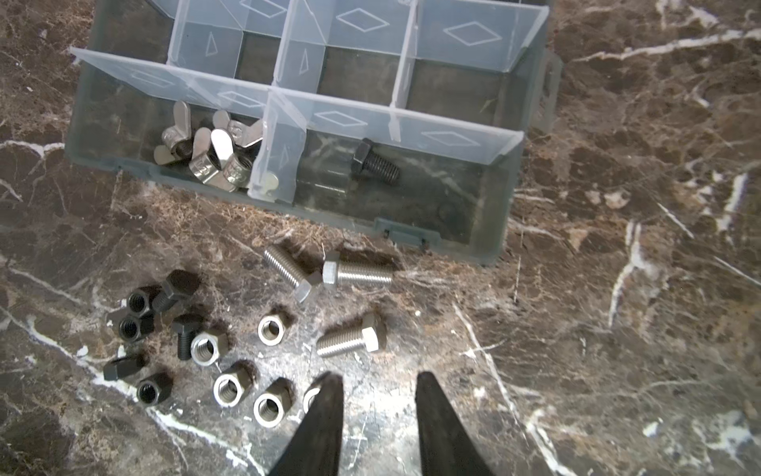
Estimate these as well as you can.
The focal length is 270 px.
If the black nut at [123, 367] were picked up and set down at the black screw at [366, 159], it would have traveled across the image to the right.
The silver screw at [339, 271] is out of line with the gripper, and to fix that it must be moved in the image to the right.
In this shot, the vertical image direction of the silver screw at [339, 271] with respect to the black screw at [366, 159] is down.
